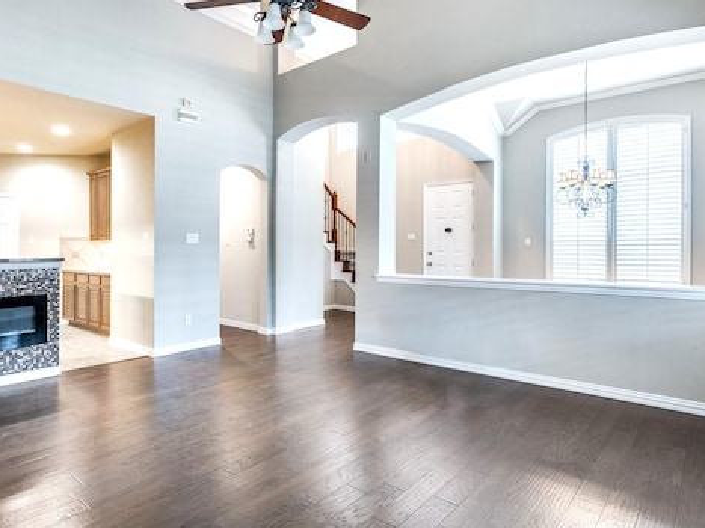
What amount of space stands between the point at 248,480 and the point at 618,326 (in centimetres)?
322

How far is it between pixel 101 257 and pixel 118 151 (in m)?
2.10

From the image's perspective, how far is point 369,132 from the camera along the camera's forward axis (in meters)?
5.24

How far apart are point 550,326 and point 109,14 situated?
5277 millimetres

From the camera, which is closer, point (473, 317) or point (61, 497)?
point (61, 497)

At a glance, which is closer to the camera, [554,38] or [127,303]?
[554,38]

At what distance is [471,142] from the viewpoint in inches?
273

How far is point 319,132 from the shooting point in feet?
21.8

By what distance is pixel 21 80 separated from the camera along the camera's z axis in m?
3.64

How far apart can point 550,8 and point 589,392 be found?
338cm

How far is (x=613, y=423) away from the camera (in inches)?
133

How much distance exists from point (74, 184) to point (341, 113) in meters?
4.79

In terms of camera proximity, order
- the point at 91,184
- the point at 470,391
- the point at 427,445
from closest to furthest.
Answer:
the point at 427,445 → the point at 470,391 → the point at 91,184

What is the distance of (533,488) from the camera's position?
2410 mm

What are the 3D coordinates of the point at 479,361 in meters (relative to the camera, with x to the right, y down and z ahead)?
(1.25, 0.97, 4.60)

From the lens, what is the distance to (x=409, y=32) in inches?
192

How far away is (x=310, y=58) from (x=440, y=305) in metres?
5.23

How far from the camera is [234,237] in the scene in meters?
6.71

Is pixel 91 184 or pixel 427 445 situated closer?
pixel 427 445

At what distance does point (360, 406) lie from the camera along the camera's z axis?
351 centimetres

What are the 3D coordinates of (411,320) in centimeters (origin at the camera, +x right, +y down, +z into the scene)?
(64, 63, 504)

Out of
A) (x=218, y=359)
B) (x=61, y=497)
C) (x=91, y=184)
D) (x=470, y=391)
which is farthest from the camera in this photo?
(x=91, y=184)

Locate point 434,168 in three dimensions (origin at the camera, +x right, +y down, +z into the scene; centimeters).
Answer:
(153, -185, 859)
